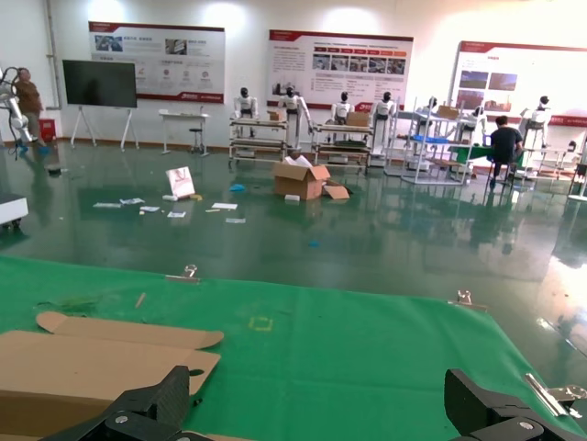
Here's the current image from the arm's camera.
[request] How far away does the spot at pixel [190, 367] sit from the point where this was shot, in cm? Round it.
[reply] About 50 centimetres
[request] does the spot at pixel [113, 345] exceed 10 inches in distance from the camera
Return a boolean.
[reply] True
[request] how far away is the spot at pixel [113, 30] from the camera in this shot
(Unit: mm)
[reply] About 6387 millimetres
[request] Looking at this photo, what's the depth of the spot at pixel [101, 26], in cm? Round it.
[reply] About 635 centimetres
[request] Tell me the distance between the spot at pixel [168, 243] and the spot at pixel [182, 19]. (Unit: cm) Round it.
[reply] About 519 centimetres
